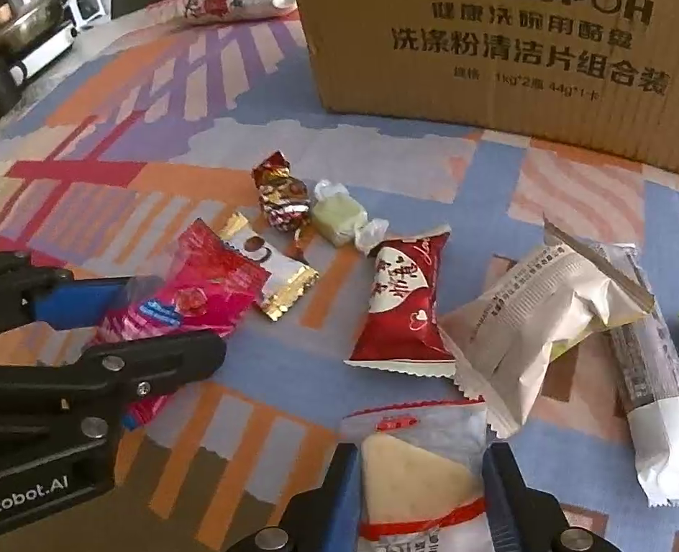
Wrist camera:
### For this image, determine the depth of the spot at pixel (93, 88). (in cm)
about 45.8 centimetres

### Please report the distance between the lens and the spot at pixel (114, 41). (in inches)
about 24.5 inches

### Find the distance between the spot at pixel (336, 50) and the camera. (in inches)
about 8.6 inches

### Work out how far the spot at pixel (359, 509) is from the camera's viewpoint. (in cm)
about 10.3 centimetres

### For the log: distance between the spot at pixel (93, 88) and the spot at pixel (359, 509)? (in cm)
about 56.3 centimetres

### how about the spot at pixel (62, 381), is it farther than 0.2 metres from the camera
no

